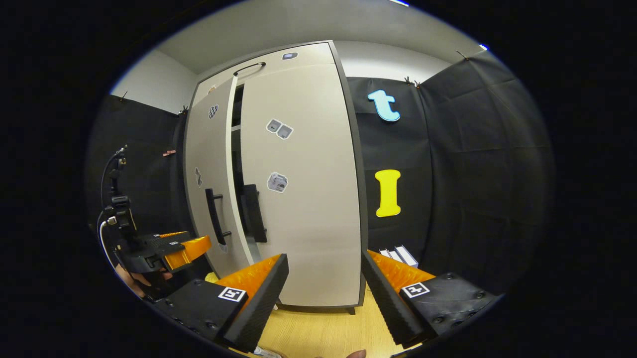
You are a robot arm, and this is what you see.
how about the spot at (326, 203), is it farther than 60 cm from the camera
no
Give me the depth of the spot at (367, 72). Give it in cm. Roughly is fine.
95 cm
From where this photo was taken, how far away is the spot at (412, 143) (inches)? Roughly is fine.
35 in
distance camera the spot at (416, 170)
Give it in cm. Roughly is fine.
90 cm
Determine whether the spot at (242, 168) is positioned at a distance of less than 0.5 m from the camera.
yes
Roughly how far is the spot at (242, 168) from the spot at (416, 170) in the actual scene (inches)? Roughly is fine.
39 in
